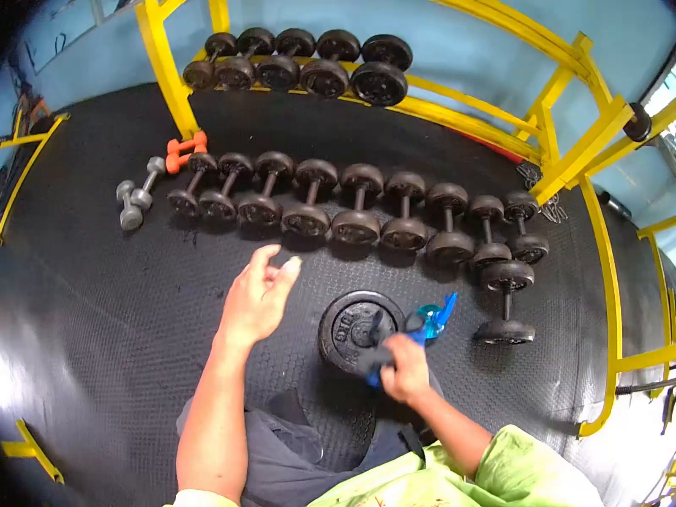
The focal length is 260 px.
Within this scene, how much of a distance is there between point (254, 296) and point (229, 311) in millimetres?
39

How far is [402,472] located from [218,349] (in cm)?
37.0

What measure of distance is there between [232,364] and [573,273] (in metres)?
1.376

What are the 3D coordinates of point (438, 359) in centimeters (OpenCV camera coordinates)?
(30.0, 32.2, 70.2)

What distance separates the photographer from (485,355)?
70.4 centimetres

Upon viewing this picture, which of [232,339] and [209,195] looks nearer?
[232,339]

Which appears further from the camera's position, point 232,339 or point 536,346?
point 536,346

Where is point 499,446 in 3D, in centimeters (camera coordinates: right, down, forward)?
(23.6, 29.1, 25.1)

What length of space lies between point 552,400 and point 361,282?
3.045ft

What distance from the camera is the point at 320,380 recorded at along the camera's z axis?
0.664m

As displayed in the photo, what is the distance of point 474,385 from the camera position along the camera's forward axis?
66.6cm

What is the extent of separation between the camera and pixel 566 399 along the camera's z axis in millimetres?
636

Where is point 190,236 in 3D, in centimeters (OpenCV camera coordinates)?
(-52.1, -6.1, 81.0)

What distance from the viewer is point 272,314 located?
282 mm

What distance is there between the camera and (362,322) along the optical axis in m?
0.510

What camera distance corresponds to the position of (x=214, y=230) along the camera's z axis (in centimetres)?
83.6

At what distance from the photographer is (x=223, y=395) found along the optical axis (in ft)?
0.770

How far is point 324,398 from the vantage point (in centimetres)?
64.5

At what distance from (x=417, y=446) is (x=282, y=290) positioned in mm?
376

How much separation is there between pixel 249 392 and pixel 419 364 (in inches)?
18.92
